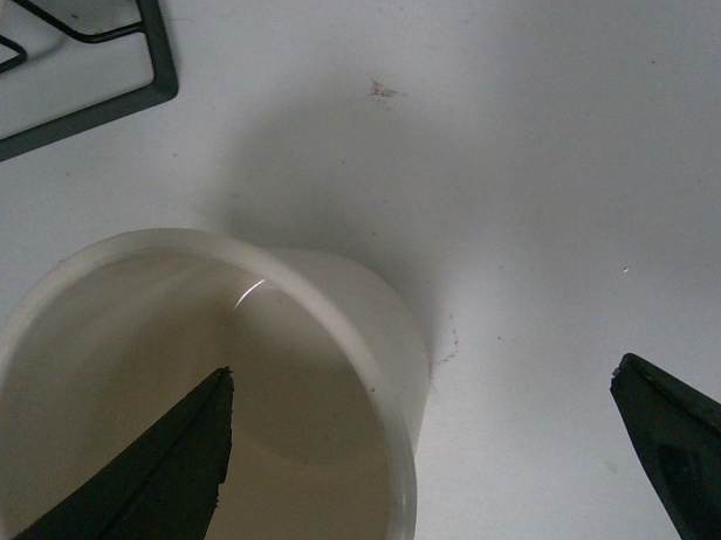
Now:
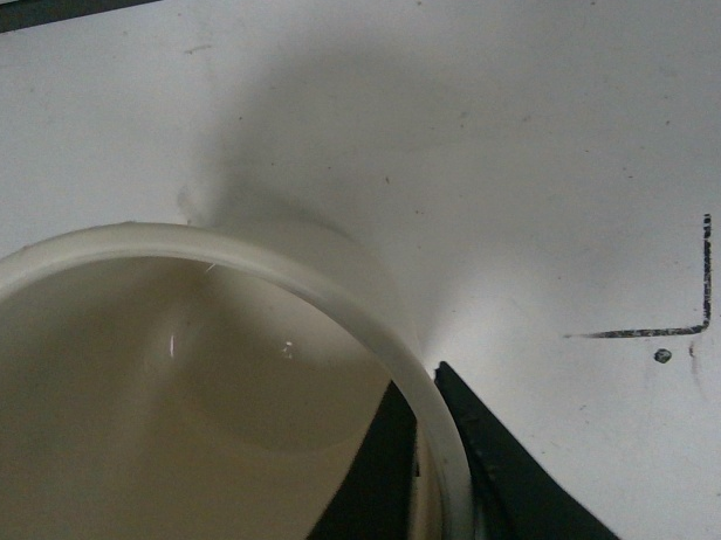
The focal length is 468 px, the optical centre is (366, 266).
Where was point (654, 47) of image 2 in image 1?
[221, 179]
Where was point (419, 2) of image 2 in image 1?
[68, 173]
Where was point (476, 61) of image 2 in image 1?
[111, 208]
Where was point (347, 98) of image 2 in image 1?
[34, 248]
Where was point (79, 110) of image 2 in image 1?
out of view
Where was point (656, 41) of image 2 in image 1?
[221, 174]
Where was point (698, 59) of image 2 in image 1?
[250, 182]
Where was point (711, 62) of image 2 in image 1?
[259, 184]
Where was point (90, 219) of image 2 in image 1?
out of view
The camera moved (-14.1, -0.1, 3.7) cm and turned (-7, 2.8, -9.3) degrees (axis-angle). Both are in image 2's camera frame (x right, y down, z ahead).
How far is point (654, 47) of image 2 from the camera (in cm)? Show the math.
Match in image 1: (221, 179)
Lens distortion: small
With the camera's turn undone = (221, 179) rotated by (7, -2.8, 9.3) degrees = (212, 91)
Shift in x = 212 − 654 = -442 px
Pixels from centre = 212 − 366 = -154 px
Depth = (focal length × move right − pixels from centre × move ahead) ÷ shift = (468 × (-14.1) − (-154) × 3.7) ÷ (-442) = (-6598.8 − (-569.8)) ÷ (-442) = -6029 ÷ (-442) = 13.6 cm
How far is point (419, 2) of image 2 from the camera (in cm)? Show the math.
Match in image 1: (68, 173)
Lens distortion: small
With the camera's turn undone = (68, 173) rotated by (7, -2.8, 9.3) degrees = (47, 55)
Shift in x = 47 − 419 = -372 px
Pixels from centre = 47 − 366 = -319 px
Depth = (focal length × move right − pixels from centre × move ahead) ÷ shift = (468 × (-14.1) − (-319) × 3.7) ÷ (-372) = (-6598.8 − (-1180.3)) ÷ (-372) = -5418.5 ÷ (-372) = 14.6 cm
